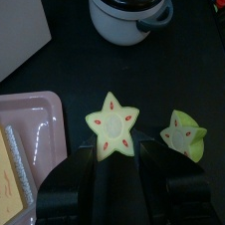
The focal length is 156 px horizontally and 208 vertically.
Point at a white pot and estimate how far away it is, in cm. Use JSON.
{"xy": [128, 11], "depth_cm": 19.9}
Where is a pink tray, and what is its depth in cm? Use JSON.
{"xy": [28, 111], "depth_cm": 20.3}
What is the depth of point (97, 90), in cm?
22.3
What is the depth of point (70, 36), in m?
0.251
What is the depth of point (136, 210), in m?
0.176
